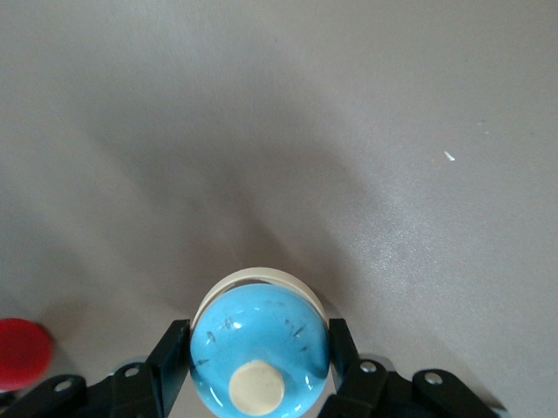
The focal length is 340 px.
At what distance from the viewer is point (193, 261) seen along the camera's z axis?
6.98 inches

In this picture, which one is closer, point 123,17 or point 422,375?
point 422,375

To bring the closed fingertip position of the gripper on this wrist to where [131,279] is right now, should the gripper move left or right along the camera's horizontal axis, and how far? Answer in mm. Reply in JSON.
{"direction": "left", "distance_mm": 70}

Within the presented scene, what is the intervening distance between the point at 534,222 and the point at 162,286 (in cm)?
19.0

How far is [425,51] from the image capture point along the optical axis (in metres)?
0.159

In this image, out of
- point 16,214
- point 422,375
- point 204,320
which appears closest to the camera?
point 422,375

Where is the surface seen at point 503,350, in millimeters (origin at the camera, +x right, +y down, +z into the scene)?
(112, 71, 168)

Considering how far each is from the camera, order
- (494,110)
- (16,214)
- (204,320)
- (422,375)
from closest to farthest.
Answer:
(422,375), (204,320), (494,110), (16,214)

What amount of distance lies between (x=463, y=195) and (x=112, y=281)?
18.7 cm

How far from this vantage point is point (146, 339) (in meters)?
0.183

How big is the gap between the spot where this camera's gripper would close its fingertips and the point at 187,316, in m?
0.042

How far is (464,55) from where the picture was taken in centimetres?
15.8

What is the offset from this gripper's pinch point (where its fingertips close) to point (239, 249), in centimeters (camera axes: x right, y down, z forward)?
(-1.1, -3.9, 1.1)

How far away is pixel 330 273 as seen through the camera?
0.564ft

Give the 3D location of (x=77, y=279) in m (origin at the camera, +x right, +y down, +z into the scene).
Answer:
(-0.112, 0.038, 0.183)

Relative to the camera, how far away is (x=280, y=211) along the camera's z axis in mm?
171

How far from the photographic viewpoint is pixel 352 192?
168 millimetres

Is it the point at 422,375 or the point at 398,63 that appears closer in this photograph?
the point at 422,375

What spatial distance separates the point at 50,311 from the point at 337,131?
184 mm

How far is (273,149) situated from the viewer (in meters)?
0.169

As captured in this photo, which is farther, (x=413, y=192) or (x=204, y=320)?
(x=413, y=192)

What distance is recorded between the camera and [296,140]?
0.551 feet

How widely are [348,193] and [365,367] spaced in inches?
3.29

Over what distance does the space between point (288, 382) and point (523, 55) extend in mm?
177

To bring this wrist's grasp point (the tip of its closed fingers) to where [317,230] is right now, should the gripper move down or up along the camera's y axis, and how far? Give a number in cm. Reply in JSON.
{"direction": "up", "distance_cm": 5.0}

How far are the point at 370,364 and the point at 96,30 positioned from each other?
0.199 m

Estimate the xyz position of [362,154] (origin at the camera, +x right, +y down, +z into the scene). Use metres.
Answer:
(0.040, -0.027, 0.166)
